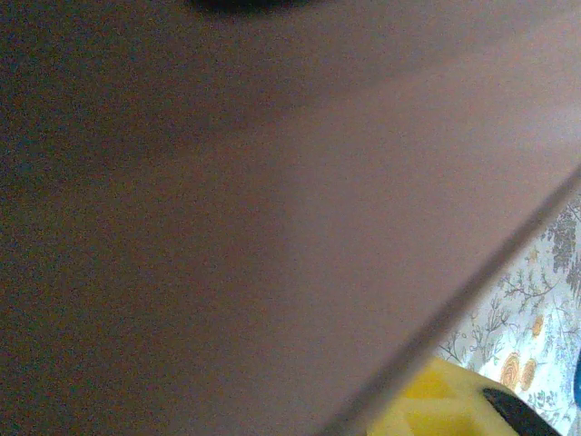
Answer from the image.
Is the point at (538, 403) or the point at (469, 318) the nearer one?
The point at (469, 318).
what is distance between the point at (469, 318) and the point at (534, 267)
Give it in cm.
Approx. 9.6 centimeters.
From where the camera sits, does the point at (516, 386) lie nearer than the point at (555, 389)? Return a boolean.
True
What distance is the point at (534, 267) from the camera at, in cm?
Approx. 26.4 centimeters.
From where this photo was taken, how far away is the point at (520, 385), in cm?
Approx. 27.5 centimeters.
distance from camera to the point at (529, 402), in cm?
Approx. 28.9 centimeters.
